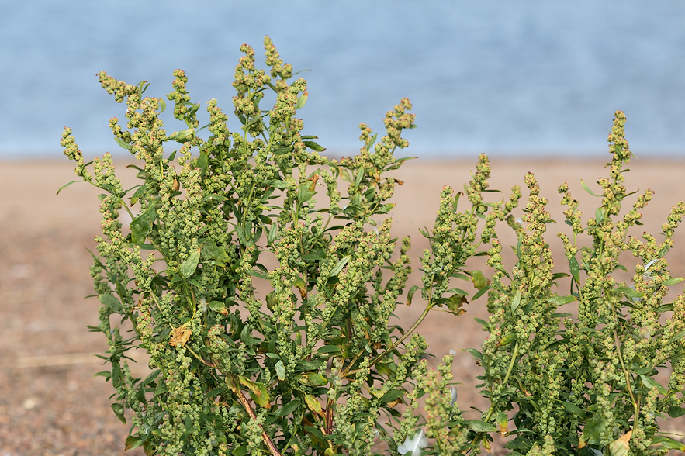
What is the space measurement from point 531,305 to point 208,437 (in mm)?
1079

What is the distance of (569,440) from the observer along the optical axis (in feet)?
9.96

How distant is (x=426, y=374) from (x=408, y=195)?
8865mm

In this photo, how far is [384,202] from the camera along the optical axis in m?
3.11

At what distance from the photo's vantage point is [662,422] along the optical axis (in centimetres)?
538

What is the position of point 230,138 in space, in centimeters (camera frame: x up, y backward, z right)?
(29, -313, -36)

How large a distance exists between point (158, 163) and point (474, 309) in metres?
5.12

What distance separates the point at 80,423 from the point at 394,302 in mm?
2888

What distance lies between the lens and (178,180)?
3.04 meters

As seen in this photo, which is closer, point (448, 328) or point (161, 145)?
point (161, 145)

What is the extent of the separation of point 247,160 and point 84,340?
4.11 meters

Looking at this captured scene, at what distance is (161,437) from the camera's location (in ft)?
10.1

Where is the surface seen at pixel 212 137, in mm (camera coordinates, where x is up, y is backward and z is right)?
(286, -3086, -412)

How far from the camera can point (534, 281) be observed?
2931mm

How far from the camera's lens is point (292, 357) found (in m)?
2.94

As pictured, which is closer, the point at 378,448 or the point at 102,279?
the point at 102,279

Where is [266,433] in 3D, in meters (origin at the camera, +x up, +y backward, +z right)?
(-0.65, -3.06, -0.24)

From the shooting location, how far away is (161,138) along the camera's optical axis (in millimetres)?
3003

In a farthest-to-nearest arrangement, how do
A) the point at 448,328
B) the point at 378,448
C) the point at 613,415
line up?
1. the point at 448,328
2. the point at 378,448
3. the point at 613,415

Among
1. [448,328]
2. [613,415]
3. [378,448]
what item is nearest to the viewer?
[613,415]

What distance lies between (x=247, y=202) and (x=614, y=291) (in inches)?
45.6

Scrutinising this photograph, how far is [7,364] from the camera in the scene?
631 cm
